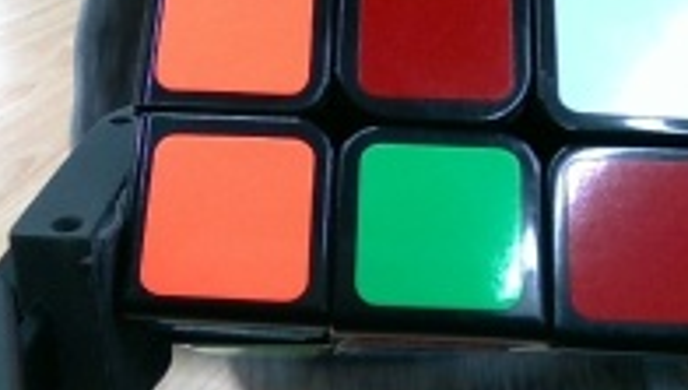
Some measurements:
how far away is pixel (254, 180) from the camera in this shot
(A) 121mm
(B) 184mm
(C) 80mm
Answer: (C) 80mm
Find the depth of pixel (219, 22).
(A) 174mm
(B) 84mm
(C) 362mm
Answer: (B) 84mm
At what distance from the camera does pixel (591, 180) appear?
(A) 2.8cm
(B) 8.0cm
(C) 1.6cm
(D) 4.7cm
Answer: (B) 8.0cm
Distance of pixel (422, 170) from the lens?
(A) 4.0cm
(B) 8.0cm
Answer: (B) 8.0cm
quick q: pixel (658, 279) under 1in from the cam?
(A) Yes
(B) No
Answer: (B) No
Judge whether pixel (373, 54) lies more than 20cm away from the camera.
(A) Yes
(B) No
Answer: (B) No
